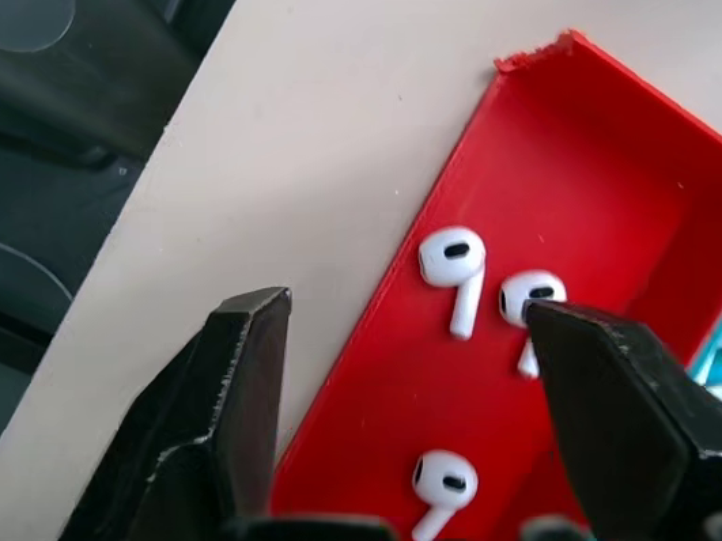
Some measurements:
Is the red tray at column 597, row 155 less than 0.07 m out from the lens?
No
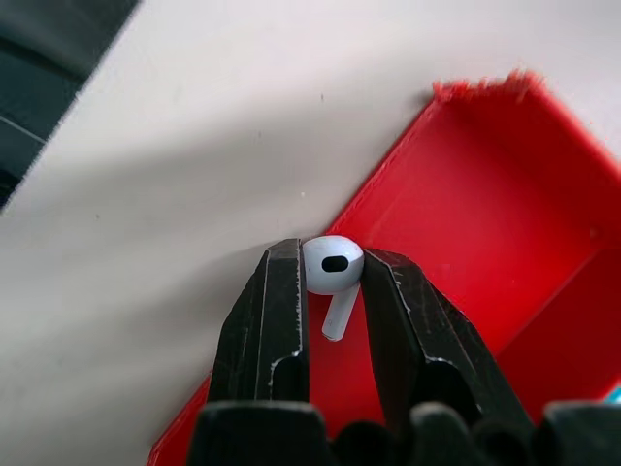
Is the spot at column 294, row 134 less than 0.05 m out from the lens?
No
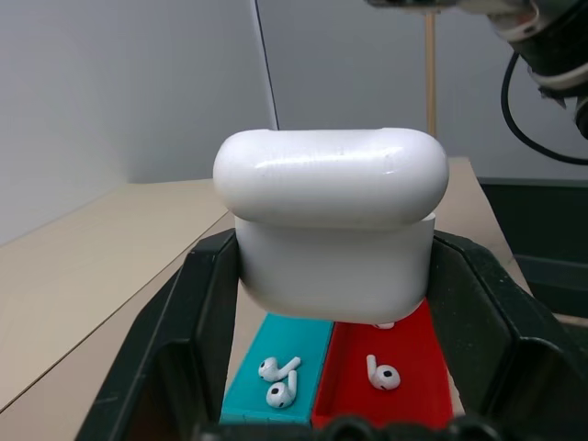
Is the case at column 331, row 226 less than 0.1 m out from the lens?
Yes
